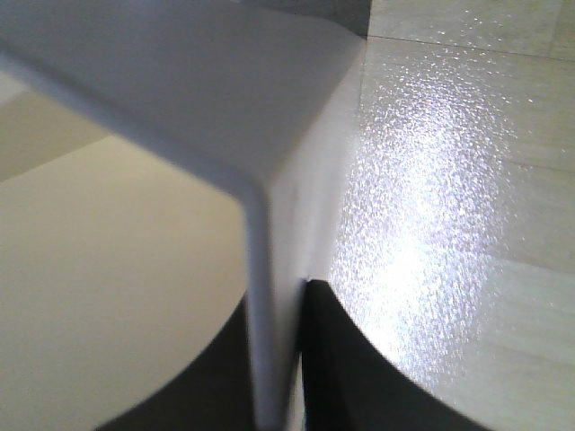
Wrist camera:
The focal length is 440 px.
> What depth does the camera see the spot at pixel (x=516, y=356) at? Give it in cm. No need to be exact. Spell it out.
Fifty-eight centimetres
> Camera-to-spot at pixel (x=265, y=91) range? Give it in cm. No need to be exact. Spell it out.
Eight centimetres
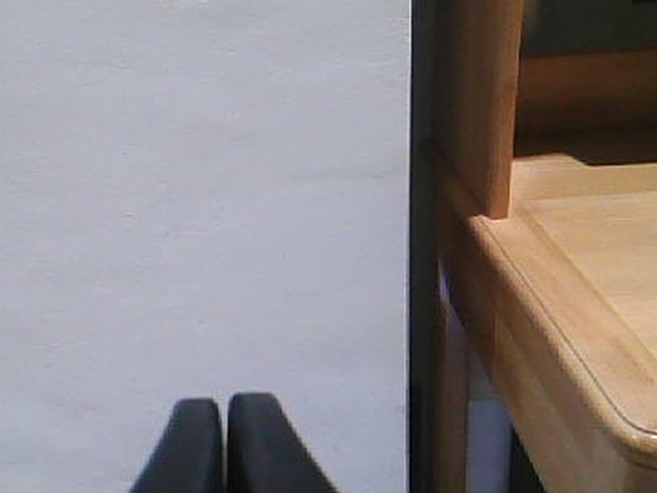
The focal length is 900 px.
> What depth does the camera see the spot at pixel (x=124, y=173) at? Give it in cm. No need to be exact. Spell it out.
Seventy-three centimetres
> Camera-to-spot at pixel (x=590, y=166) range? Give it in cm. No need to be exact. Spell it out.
Eighty-eight centimetres
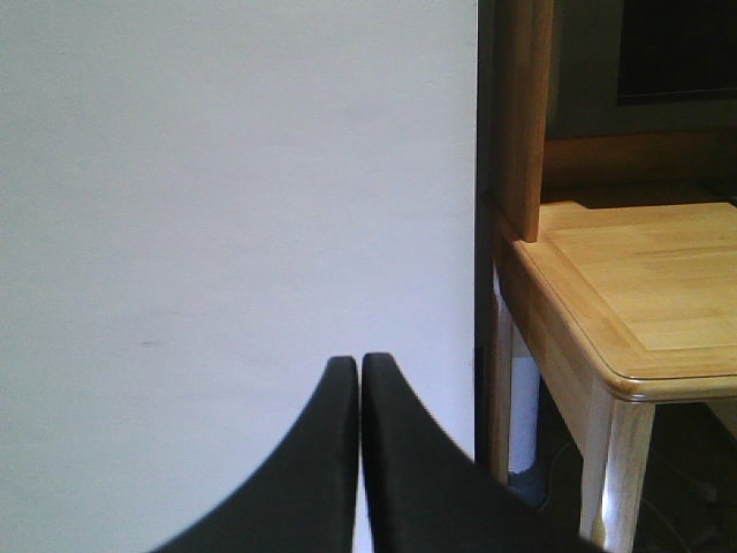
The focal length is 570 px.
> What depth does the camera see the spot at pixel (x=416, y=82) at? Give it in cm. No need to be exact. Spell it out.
Sixty-eight centimetres
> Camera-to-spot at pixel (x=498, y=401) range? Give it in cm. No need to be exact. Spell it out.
Ninety-three centimetres
